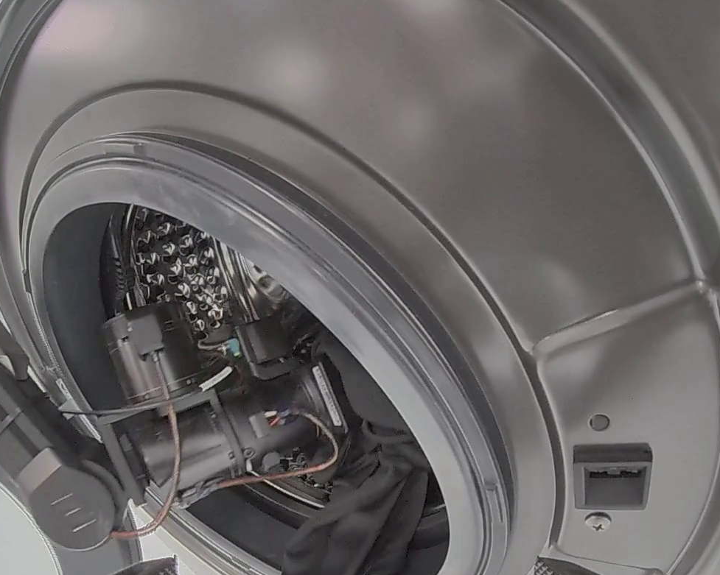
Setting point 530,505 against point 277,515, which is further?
point 277,515

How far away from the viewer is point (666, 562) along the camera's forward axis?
84 mm

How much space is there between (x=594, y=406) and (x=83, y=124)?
18.6 cm

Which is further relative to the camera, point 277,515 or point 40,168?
point 277,515

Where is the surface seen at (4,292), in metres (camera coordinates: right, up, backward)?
(-0.281, 0.011, -0.238)

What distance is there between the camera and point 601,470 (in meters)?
0.089

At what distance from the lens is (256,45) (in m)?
0.082

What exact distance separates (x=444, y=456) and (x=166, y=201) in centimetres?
11.2

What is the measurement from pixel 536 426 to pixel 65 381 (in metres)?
0.320

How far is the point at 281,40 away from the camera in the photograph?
0.260 ft

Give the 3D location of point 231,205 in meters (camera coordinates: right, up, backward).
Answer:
(-0.033, 0.022, -0.099)

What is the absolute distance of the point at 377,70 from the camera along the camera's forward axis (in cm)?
7.4

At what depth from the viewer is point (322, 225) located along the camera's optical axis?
0.092 m

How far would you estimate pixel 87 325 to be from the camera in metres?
0.246

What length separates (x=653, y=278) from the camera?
65 millimetres

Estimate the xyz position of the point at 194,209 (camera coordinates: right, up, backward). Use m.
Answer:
(-0.046, 0.023, -0.104)

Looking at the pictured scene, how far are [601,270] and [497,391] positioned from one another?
0.041m

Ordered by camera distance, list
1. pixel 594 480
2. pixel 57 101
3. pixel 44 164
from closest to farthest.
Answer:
pixel 594 480 → pixel 57 101 → pixel 44 164

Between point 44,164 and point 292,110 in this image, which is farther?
point 44,164

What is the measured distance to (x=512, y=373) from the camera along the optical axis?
0.299 ft

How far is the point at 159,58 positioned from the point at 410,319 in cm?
10.0

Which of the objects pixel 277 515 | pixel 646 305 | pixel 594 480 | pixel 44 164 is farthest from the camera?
pixel 277 515

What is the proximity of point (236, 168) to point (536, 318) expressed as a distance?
81mm
